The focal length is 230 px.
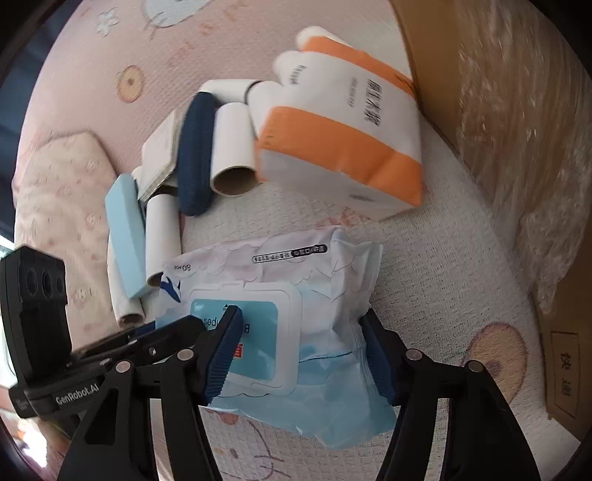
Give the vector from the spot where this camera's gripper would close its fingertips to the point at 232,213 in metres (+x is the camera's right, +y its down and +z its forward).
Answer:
(-0.062, -0.070, 0.073)

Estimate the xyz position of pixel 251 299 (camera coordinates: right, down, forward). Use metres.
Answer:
(-0.026, 0.027, 0.121)

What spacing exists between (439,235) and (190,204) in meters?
0.210

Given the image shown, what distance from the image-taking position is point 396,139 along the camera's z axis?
0.100 metres

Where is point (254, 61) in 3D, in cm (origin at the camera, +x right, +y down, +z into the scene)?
(-5.9, -25.1, 22.3)

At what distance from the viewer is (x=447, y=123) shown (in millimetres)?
100

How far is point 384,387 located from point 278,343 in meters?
0.055

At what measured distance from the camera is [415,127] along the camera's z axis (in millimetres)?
107

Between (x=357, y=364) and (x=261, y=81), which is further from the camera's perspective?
(x=261, y=81)

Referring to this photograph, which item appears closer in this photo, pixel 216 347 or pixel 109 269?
pixel 216 347

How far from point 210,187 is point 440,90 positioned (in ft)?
0.659

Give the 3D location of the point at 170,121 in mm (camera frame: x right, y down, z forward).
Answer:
(-174, -175, 238)

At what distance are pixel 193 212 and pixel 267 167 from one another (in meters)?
0.144

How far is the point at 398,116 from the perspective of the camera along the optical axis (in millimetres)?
103

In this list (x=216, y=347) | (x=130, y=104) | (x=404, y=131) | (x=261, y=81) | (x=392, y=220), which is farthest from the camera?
(x=130, y=104)

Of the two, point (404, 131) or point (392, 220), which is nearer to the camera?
point (404, 131)

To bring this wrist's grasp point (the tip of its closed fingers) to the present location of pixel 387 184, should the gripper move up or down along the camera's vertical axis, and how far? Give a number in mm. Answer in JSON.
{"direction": "up", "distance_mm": 68}

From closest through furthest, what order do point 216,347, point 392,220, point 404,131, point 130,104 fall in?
point 216,347 → point 404,131 → point 392,220 → point 130,104

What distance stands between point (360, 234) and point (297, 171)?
62 mm

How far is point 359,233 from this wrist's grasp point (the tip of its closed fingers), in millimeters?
61

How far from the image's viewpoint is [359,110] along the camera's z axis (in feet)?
0.315

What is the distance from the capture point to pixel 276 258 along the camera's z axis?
0.120 m

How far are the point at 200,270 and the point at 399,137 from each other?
0.150m

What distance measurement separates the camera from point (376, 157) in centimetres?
9.7

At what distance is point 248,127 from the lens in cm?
19.0

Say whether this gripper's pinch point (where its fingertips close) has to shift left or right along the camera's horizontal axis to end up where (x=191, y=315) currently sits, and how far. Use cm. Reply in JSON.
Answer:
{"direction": "left", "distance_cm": 6.9}

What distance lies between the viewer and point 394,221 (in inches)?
5.21
